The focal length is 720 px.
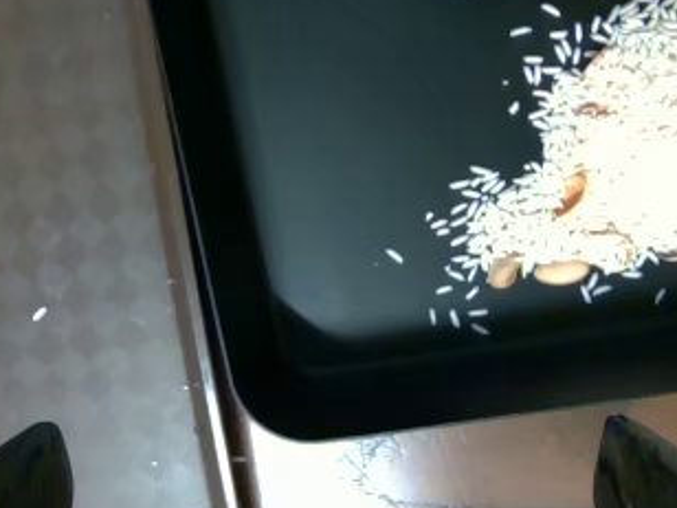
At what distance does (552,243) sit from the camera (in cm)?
25.5

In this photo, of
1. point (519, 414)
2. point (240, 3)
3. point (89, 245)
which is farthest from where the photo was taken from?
point (89, 245)

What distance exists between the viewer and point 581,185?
25.0 cm

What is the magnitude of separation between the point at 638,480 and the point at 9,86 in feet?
0.831

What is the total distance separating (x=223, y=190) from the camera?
25.0 cm

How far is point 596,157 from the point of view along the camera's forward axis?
24.7cm

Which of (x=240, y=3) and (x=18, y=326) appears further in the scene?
(x=18, y=326)

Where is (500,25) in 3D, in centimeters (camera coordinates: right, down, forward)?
(5.5, -7.8, 24.2)

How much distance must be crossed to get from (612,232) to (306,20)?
5.13 inches

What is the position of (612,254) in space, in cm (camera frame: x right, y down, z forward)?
(9.6, 0.0, 25.4)

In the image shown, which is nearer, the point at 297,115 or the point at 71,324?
the point at 297,115

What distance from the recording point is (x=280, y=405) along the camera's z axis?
253 mm

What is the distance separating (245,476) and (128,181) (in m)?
0.124

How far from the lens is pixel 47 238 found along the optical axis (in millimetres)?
272

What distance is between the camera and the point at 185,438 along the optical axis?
0.928 feet

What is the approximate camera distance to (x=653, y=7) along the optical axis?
0.775 ft

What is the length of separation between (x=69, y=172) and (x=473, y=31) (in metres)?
0.157

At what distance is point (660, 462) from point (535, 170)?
180 mm

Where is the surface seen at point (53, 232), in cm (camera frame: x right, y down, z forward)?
(-10.9, -0.9, 27.1)

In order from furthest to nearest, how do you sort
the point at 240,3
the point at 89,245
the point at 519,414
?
the point at 89,245 > the point at 240,3 > the point at 519,414

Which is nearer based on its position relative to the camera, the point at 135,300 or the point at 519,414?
the point at 519,414

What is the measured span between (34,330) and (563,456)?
0.690ft

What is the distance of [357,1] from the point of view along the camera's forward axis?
24.5cm
